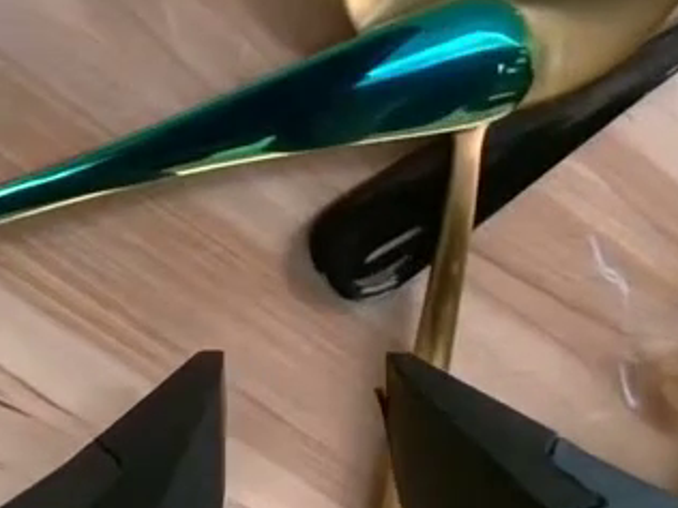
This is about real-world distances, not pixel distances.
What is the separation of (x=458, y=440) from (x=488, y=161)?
0.05 meters

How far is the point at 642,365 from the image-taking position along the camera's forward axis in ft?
0.46

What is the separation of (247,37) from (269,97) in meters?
0.01

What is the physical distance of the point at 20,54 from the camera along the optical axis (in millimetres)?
99

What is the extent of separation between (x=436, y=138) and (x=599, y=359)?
0.181ft

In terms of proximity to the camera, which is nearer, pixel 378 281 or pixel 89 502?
pixel 89 502

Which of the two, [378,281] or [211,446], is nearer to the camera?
[211,446]

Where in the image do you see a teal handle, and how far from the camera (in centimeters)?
[129, 178], 10.4 centimeters

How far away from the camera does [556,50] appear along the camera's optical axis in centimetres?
10.4

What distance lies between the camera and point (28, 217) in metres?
0.11

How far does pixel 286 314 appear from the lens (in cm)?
12.1

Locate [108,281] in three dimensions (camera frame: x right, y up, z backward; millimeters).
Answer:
(-39, -5, -113)

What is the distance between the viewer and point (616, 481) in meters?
0.07

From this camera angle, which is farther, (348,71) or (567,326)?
(567,326)

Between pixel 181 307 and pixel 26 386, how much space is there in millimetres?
31

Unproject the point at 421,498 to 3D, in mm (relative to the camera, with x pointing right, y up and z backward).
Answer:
(10, -32, -91)

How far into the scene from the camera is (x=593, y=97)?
116 millimetres

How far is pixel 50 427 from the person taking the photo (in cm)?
12.0

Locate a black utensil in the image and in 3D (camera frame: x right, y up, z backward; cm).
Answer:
[558,127], at (3.5, 2.0, -11.7)
